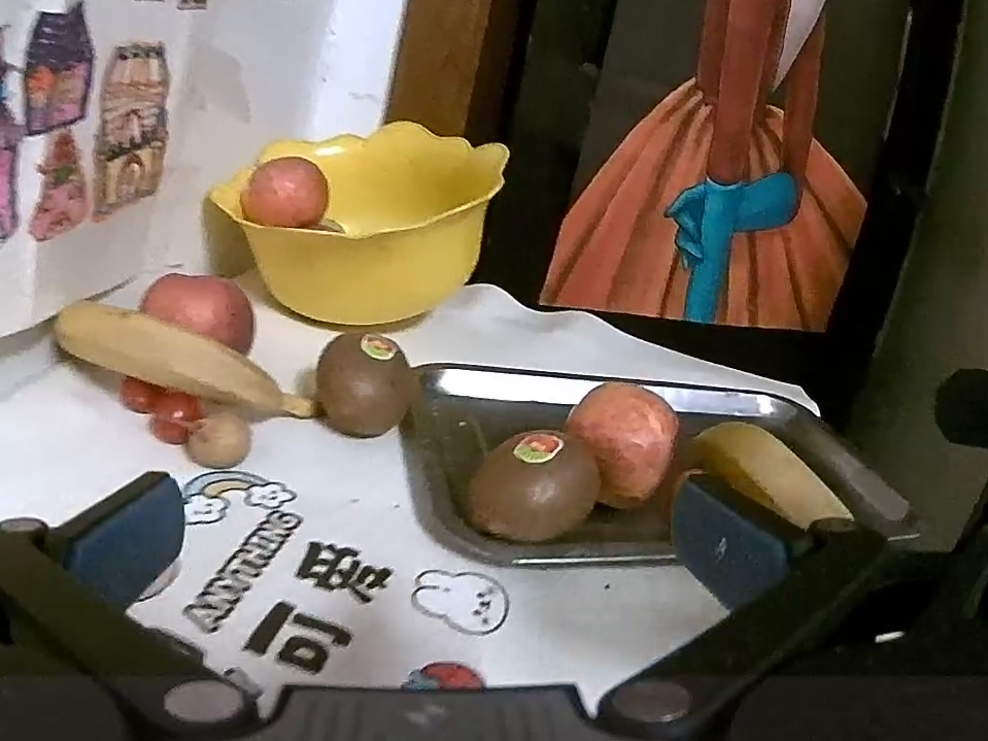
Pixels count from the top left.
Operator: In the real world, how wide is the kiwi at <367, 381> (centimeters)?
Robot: 5.5 cm.
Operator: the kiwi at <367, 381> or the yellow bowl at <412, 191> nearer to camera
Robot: The kiwi.
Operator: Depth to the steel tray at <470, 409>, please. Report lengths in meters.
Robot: 0.474 m.
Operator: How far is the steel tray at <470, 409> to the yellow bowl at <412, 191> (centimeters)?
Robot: 24.7 cm.
